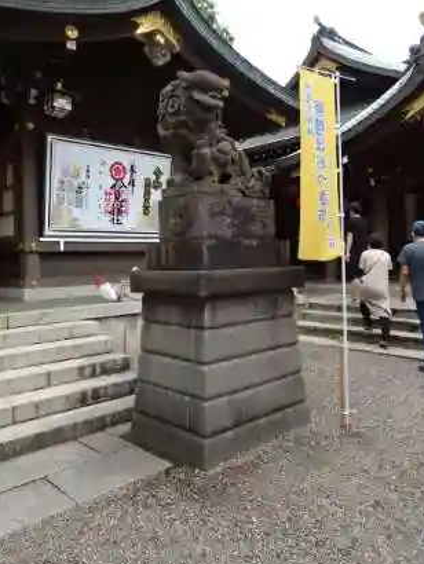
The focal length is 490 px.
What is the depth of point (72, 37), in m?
6.549
